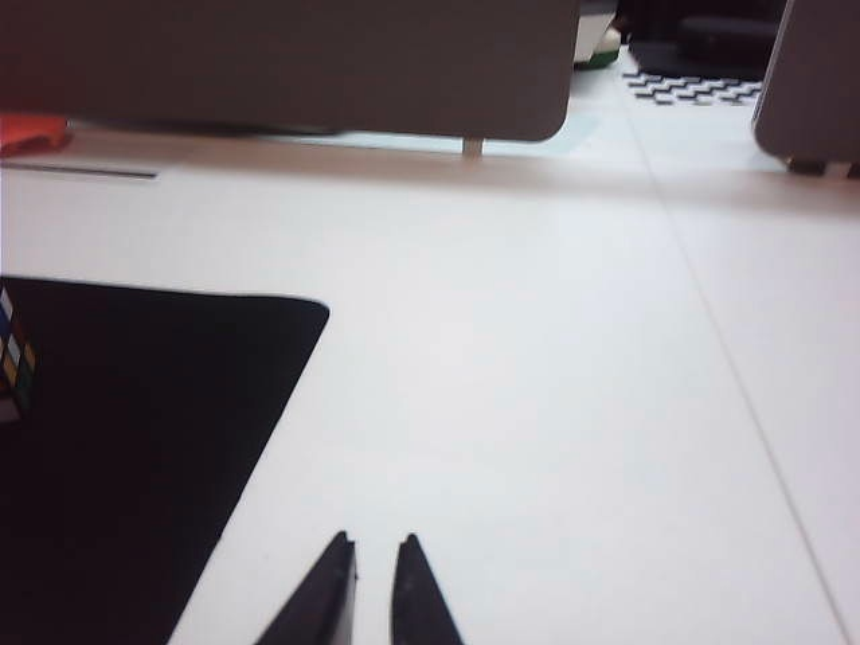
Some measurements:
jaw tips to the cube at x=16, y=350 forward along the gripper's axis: 21.6 cm
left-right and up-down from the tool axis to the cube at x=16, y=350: left: 23.0 cm, down: 11.1 cm
